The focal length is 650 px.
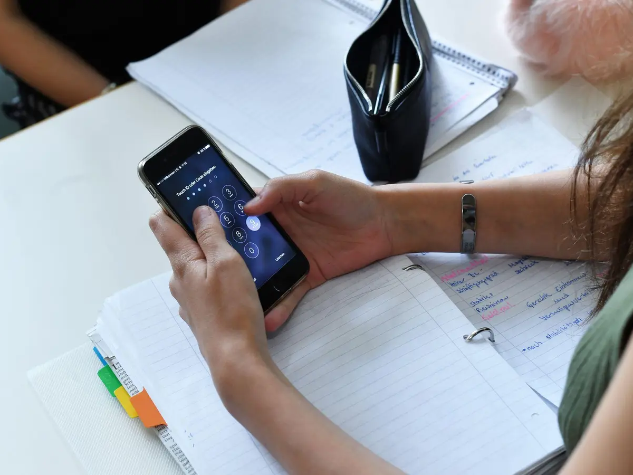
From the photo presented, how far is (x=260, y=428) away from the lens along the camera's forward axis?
1.70 ft

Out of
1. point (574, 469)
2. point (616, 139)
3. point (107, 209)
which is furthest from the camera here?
point (107, 209)

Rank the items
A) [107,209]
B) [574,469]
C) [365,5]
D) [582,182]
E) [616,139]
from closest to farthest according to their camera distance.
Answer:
[574,469]
[616,139]
[582,182]
[107,209]
[365,5]

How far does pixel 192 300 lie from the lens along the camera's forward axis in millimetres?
584

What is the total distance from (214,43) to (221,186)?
396 millimetres

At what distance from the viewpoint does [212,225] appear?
0.61 metres

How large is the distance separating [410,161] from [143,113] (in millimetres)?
372

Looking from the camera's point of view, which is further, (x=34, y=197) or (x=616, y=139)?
(x=34, y=197)

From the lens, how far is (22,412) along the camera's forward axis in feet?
2.02

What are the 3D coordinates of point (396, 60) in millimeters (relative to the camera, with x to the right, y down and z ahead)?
(96, -213, 779)

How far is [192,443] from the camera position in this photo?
0.56 metres

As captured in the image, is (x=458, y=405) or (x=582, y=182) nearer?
(x=458, y=405)

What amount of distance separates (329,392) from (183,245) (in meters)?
0.19

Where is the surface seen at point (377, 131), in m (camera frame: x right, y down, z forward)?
(0.07, -0.12, 0.71)

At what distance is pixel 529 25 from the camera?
32.6 inches

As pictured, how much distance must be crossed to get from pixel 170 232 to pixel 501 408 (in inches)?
13.3

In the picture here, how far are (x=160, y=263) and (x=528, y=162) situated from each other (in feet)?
1.44

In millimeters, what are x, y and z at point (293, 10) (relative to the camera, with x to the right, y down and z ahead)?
(-35, -345, 989)

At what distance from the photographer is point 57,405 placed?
24.1 inches

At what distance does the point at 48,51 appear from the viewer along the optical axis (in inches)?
42.1

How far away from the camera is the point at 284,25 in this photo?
3.19 feet

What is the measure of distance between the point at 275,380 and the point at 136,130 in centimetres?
47
